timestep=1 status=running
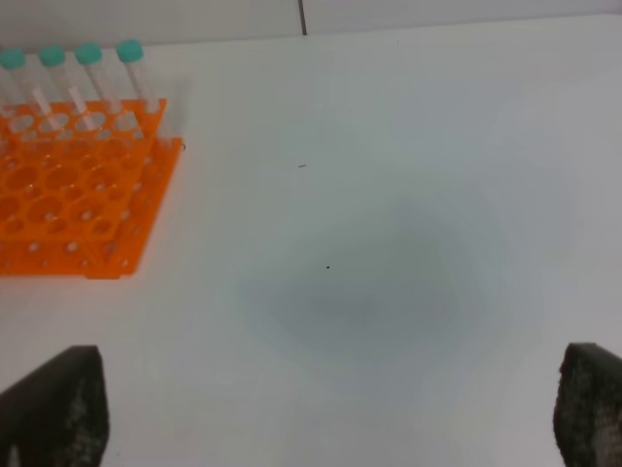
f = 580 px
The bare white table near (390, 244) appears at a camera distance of 47.8 cm.
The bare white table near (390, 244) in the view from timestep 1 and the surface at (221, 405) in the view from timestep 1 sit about 18.3 cm from each other.
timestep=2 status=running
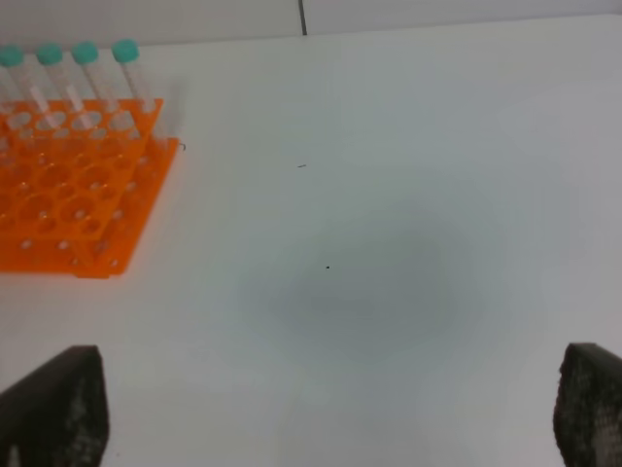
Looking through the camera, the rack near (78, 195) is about 47.5 cm away.
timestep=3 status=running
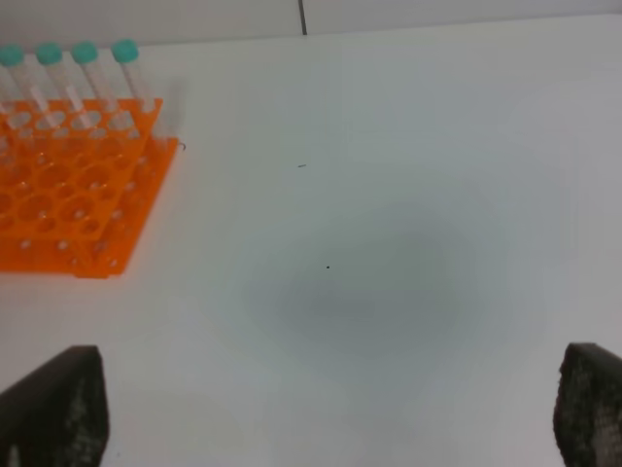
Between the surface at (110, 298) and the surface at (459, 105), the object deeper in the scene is the surface at (459, 105).
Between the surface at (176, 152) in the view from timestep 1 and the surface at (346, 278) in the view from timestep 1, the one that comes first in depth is the surface at (346, 278) in the view from timestep 1.
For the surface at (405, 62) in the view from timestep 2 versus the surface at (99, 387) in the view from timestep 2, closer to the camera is the surface at (99, 387) in the view from timestep 2.
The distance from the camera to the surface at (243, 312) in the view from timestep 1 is 45.1 cm.
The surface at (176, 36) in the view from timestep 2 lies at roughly 72.3 cm from the camera.
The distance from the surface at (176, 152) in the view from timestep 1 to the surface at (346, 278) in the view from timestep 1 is 22.9 cm.
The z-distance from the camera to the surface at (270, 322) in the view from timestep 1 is 44.2 cm.
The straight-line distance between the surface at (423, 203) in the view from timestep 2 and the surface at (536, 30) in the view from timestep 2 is 29.2 cm.
